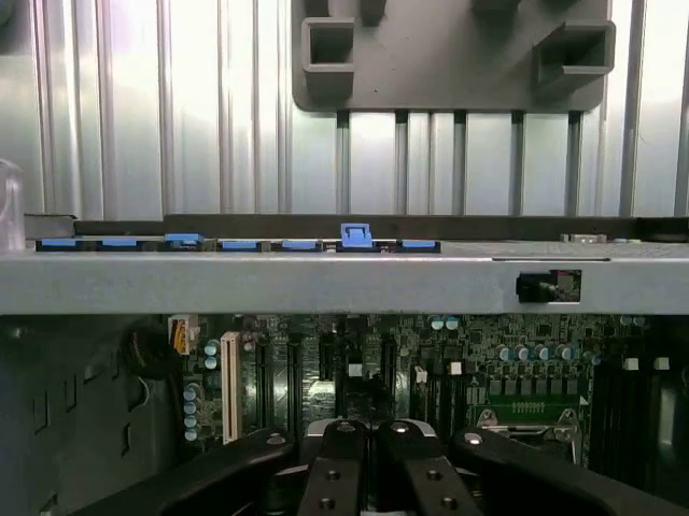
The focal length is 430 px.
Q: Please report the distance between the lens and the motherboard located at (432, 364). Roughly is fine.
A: Approximately 27 centimetres
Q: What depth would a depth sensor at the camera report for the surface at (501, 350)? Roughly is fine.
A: Approximately 27 centimetres
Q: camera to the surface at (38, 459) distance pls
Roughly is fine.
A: Approximately 15 centimetres
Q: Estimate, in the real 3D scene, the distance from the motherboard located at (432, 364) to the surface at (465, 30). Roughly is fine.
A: Approximately 22 centimetres
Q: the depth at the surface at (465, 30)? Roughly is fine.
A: Approximately 28 centimetres
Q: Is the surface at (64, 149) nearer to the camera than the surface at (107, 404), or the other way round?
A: The surface at (107, 404)
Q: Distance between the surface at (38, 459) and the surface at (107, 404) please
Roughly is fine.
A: Approximately 5 centimetres
